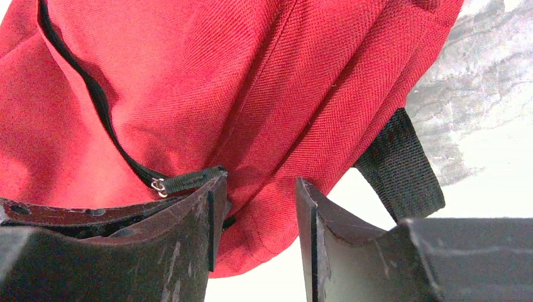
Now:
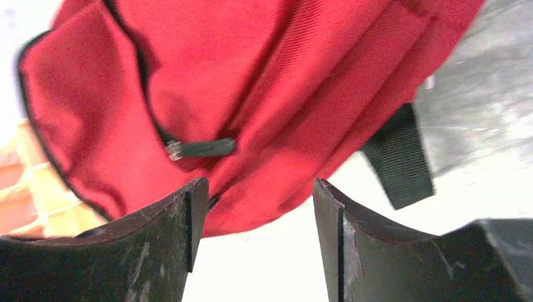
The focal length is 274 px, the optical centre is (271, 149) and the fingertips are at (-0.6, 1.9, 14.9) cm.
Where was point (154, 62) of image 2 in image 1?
[114, 93]
